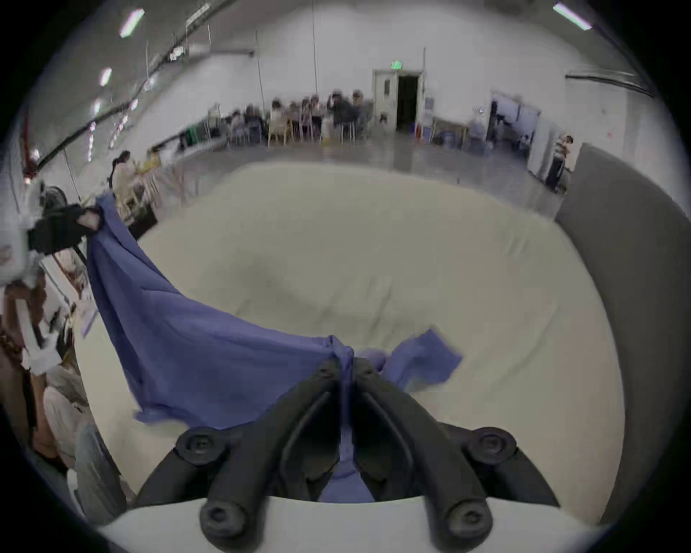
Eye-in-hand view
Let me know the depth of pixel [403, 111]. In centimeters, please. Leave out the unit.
505.2

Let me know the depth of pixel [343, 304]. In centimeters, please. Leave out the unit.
40.1

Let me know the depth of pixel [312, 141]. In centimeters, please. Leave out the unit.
441.2

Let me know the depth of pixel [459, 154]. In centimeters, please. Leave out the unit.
399.3

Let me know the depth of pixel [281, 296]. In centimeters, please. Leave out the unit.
41.7

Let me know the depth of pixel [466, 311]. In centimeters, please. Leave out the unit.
37.5

